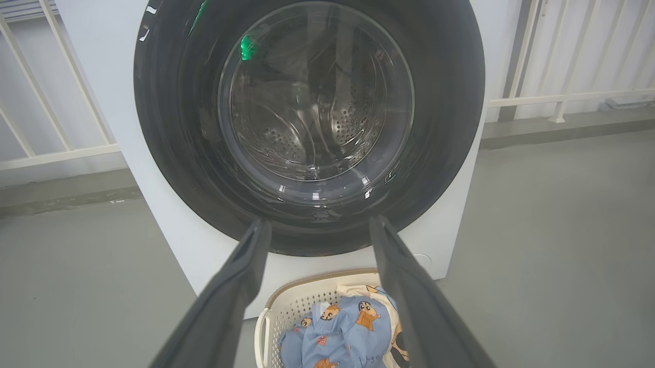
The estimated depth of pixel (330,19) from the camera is 340 mm.
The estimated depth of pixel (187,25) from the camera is 278 mm.
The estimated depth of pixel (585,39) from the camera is 1185 mm.
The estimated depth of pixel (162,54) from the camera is 284 mm.
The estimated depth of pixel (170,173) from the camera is 352 mm.
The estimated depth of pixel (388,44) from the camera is 351 mm.
